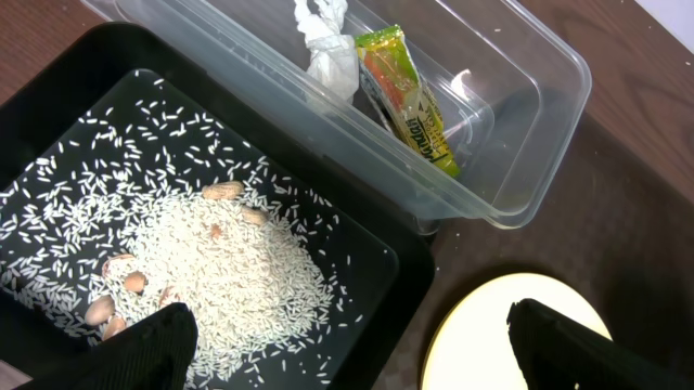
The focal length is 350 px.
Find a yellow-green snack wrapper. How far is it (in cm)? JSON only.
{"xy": [398, 90], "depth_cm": 27.7}
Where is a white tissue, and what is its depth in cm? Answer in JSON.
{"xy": [333, 68], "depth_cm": 25.1}
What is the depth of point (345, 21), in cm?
29.4
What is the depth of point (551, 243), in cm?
32.3
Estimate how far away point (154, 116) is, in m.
0.247
